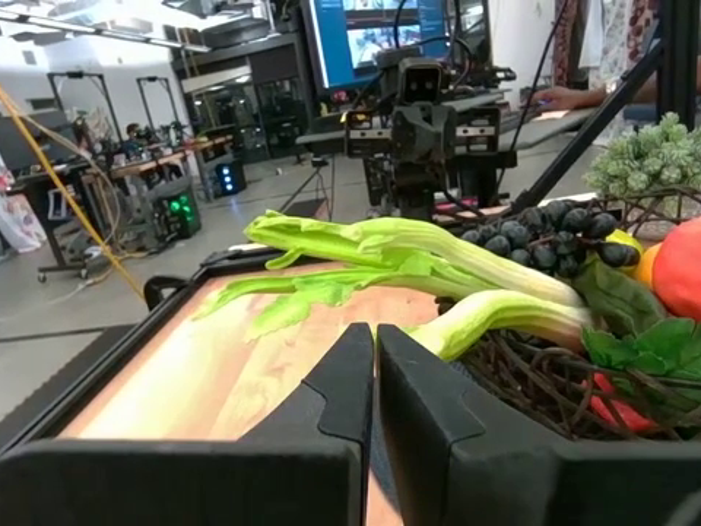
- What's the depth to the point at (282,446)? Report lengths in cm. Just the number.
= 3.6
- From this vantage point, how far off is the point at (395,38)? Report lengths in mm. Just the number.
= 1555
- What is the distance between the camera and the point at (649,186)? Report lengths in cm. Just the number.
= 56.4
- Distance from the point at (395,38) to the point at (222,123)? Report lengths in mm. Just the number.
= 4971
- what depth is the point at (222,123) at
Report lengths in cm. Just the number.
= 606.0
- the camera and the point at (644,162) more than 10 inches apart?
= yes
